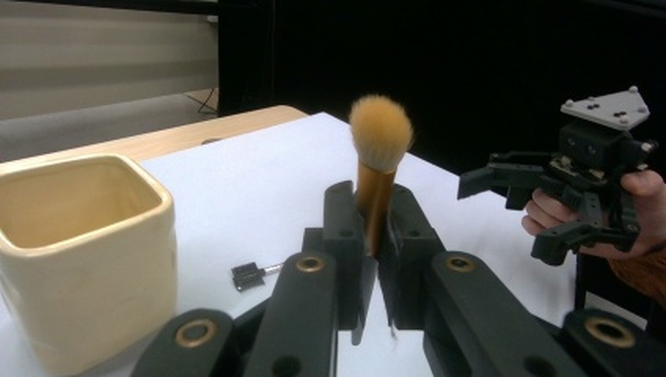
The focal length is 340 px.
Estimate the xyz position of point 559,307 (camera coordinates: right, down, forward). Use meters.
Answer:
(0.246, 0.129, 0.367)

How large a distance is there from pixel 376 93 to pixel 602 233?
106.7 cm

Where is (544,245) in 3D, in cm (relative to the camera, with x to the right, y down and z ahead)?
(14.8, 4.0, 23.8)

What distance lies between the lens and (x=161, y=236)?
0.668ft

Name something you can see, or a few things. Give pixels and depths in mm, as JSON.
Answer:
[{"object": "makeup brush", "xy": [377, 168], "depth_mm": 79}]

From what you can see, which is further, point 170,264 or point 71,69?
point 71,69

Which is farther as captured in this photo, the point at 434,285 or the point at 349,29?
the point at 349,29

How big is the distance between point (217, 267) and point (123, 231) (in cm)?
13.9

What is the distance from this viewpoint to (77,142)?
146.9cm

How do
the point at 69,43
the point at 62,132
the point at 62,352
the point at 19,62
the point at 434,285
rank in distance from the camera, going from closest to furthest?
the point at 434,285 → the point at 62,352 → the point at 19,62 → the point at 69,43 → the point at 62,132

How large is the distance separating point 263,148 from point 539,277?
407mm

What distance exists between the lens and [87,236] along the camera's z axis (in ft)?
0.554

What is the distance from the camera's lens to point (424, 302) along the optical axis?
77 millimetres

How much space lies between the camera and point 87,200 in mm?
233

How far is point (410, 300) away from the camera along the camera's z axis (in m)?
0.079

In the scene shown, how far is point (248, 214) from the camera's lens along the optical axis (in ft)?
1.259

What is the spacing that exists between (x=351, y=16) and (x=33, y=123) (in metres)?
1.296

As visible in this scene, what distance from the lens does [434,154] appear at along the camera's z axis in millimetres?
1199
